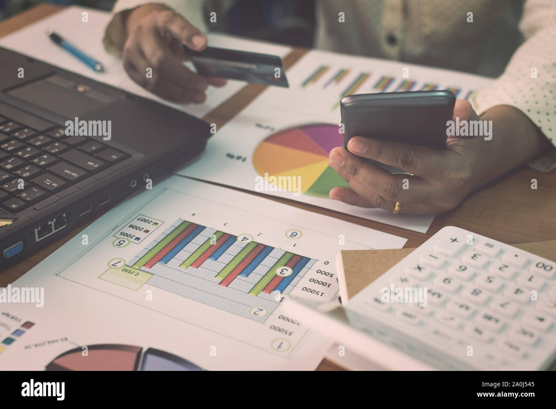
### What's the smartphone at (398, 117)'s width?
7 centimetres

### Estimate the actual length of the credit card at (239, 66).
8 centimetres

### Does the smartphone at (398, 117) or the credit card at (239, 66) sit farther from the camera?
the credit card

